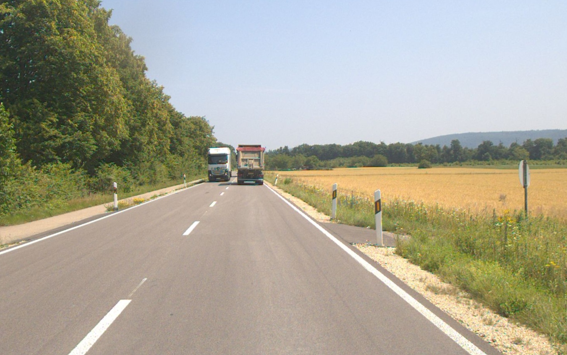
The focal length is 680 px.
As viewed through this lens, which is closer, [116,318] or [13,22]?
[116,318]

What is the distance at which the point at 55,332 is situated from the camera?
20.9ft

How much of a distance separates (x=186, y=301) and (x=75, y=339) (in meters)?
1.99

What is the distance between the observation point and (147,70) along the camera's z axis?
230 feet

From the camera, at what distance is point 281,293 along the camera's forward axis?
849 cm

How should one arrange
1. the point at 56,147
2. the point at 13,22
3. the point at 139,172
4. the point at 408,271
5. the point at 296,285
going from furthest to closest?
1. the point at 139,172
2. the point at 56,147
3. the point at 13,22
4. the point at 408,271
5. the point at 296,285

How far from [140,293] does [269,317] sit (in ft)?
6.61

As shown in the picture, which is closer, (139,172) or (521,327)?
(521,327)

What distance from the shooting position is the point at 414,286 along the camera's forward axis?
9000 mm

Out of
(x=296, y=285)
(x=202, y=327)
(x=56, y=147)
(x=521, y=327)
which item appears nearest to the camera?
(x=202, y=327)

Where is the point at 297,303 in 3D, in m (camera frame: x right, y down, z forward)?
(0.16, 1.38, 7.84)

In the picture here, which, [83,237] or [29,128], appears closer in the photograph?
[83,237]

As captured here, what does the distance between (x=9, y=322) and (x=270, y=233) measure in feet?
31.0

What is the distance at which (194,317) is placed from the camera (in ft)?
23.1

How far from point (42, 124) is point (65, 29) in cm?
764

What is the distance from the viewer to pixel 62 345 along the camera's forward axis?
5906 mm

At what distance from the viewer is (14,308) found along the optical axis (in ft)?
24.8

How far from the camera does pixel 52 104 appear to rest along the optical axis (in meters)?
42.9

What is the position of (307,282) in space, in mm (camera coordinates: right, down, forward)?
(328, 1357, 9232)

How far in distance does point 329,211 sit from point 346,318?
1744 cm

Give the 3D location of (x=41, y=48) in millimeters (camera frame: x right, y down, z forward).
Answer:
(-14982, -7593, 41331)

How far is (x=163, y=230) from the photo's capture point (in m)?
17.2

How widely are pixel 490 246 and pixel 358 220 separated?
800cm
